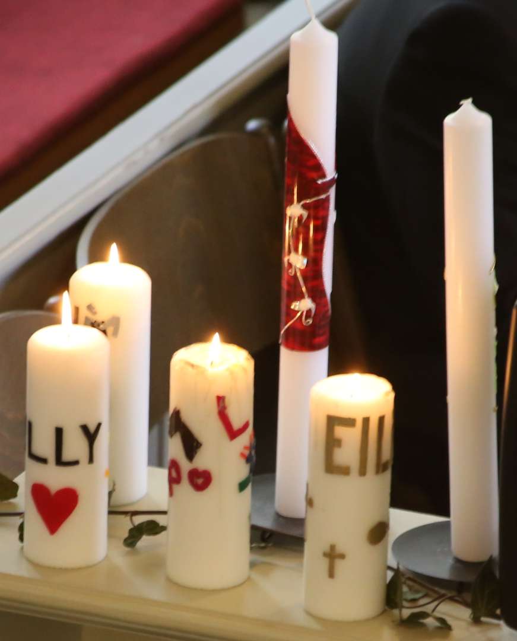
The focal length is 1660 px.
What is the depth value of the red ribbon on candle located at [303, 246]? Report lengths in meters. Number only.

1.46

Length of the candle with letters lly located at [65, 444] (longest side)? Report lengths in meters. Number only.

0.23

Planning a pinch grasp: is the red heart on candle located at [54, 504] narrower than the 0.03 m finger gap?

No.

How much is the width of the tall white taper candle located at [472, 330]? Report lengths in meters. Number only.

0.04

What width must the gripper clear to close on the red ribbon on candle located at [303, 246]? Report lengths in meters. Number only.

0.04

Quick one: is the candle with letters lly located at [65, 444] under 0.1 m wide?

Yes.

